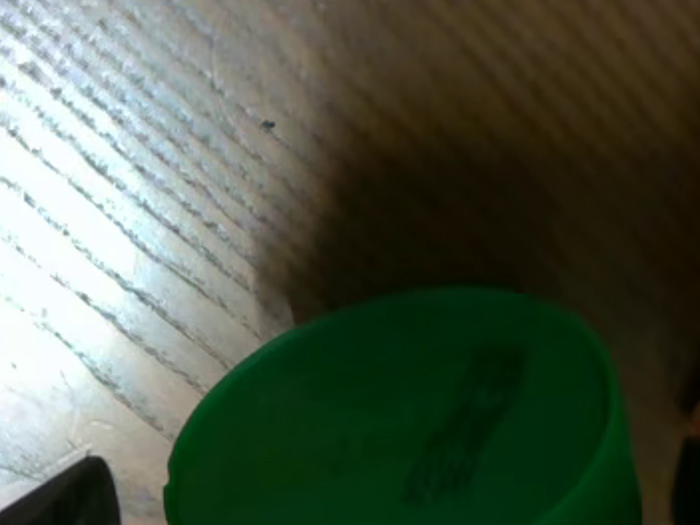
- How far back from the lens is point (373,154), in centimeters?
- About 11.3 cm
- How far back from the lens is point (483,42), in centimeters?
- About 10.5 cm
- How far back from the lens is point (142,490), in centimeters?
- About 14.6 cm
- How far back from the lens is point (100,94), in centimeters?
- About 11.0 cm
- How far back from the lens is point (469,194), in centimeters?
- About 11.6 cm
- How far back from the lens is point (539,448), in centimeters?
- About 7.8 cm
